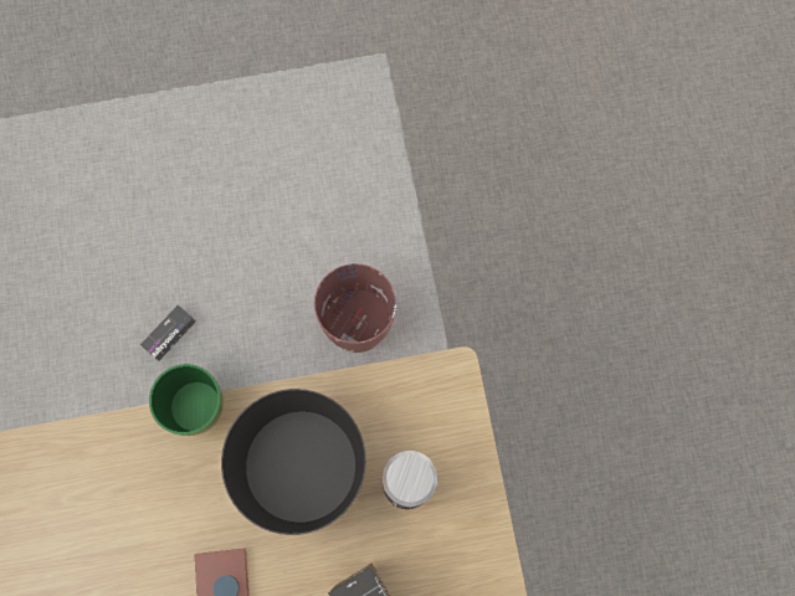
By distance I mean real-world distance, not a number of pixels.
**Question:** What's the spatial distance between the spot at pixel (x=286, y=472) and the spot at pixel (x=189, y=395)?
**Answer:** around 0.137 m

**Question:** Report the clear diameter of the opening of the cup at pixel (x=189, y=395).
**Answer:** around 0.069 m

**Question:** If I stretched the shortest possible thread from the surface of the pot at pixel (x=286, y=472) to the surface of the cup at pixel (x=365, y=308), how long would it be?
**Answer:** around 0.058 m

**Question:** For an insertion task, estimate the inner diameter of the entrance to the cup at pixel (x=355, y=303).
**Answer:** around 0.083 m

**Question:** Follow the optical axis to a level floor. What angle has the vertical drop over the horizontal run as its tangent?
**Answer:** around 77°

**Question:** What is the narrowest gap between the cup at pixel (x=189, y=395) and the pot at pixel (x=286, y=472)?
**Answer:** around 0.024 m

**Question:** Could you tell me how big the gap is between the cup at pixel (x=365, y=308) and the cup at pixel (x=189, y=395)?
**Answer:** around 0.122 m

